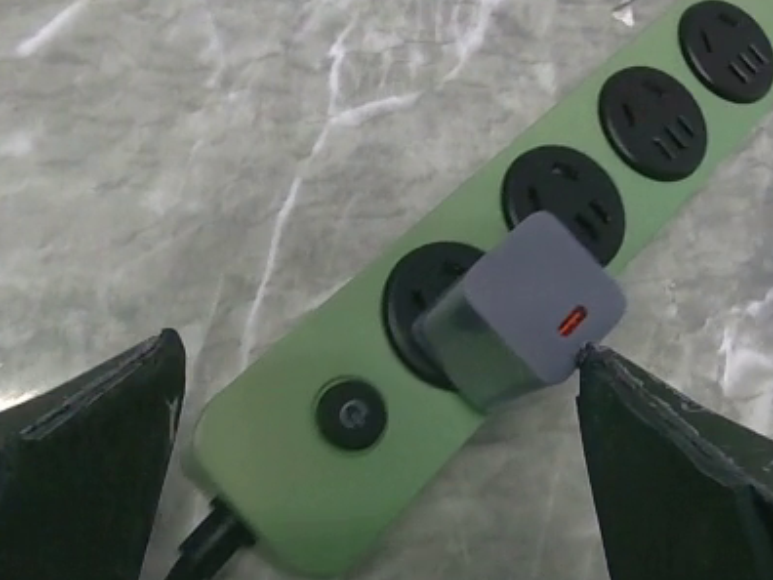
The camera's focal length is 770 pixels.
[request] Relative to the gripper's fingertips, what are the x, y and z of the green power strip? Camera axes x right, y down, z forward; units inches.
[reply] (-0.5, 1.2, 0.4)
